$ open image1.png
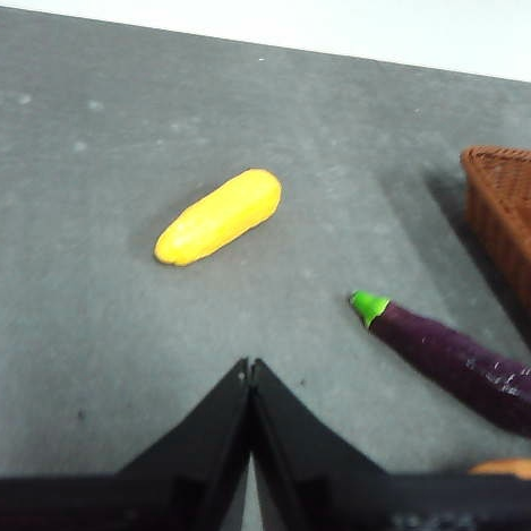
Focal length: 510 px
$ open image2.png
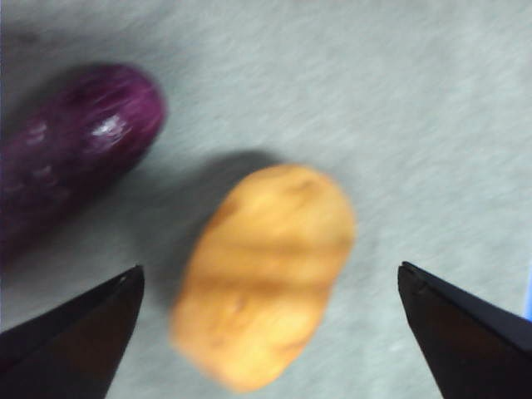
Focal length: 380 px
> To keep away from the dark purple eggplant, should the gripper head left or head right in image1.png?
Left.
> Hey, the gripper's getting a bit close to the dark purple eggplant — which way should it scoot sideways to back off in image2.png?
Right.
